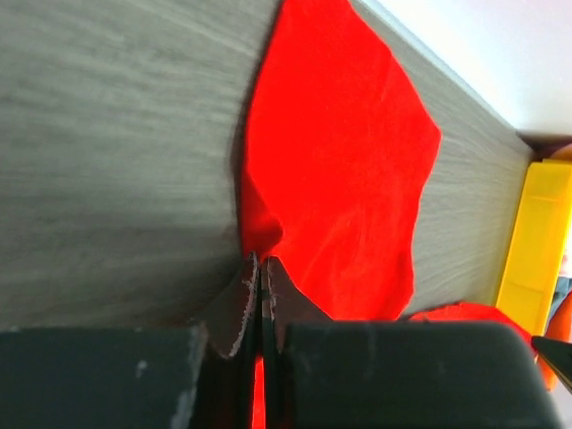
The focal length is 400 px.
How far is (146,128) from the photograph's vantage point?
0.11 metres

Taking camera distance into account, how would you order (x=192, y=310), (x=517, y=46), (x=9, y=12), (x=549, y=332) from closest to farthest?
(x=9, y=12) < (x=192, y=310) < (x=517, y=46) < (x=549, y=332)

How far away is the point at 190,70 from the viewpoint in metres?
0.12

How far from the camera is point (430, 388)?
0.03m

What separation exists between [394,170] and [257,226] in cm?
11.5

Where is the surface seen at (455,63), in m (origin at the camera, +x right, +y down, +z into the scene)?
(0.114, -0.101, 0.269)

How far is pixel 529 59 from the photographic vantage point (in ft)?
0.84

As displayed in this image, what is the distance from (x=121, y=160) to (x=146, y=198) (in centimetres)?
1.4

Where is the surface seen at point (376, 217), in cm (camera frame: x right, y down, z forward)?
(5.0, 0.1, 22.6)

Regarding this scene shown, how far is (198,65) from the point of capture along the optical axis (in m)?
0.12

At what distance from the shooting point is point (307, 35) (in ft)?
0.50

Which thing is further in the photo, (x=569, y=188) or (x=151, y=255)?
(x=569, y=188)

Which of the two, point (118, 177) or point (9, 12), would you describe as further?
point (118, 177)

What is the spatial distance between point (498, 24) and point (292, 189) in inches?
5.94

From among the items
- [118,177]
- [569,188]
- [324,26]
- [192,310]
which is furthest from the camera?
[569,188]

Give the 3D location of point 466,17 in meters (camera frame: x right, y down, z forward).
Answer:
(0.094, -0.102, 0.207)

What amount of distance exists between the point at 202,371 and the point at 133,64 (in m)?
0.09

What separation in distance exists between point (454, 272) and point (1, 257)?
37.2 cm

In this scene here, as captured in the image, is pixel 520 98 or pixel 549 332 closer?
pixel 520 98

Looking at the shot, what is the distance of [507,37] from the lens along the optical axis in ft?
0.74

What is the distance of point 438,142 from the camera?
0.876 feet

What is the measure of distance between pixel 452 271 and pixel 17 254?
1.185 feet

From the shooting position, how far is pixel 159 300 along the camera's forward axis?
0.12 m
